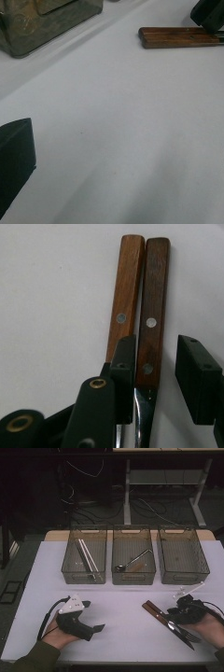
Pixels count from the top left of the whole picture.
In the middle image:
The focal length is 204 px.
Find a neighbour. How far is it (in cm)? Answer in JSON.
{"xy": [125, 294], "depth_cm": 12.4}
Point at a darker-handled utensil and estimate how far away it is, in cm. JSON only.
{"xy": [152, 307], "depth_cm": 11.9}
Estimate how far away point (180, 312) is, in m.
0.13
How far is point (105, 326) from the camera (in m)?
0.13
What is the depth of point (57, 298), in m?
0.14
